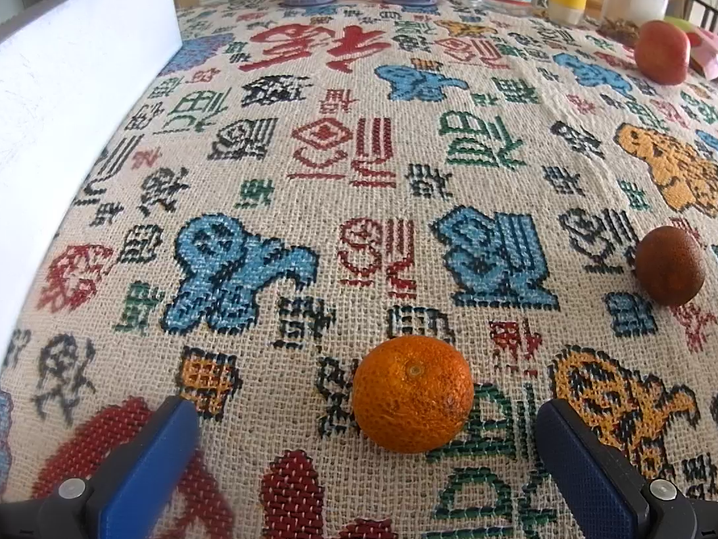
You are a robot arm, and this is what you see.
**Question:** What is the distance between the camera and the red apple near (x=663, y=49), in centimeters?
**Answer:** The camera is 25.1 centimeters from the red apple near (x=663, y=49).

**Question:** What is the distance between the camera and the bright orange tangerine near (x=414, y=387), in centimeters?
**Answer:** The camera is 9.4 centimeters from the bright orange tangerine near (x=414, y=387).

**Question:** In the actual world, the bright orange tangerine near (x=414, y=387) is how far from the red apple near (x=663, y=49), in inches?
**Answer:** Just about 15.5 inches.

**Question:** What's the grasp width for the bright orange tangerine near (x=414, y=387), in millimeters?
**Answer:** Something like 30 millimeters.

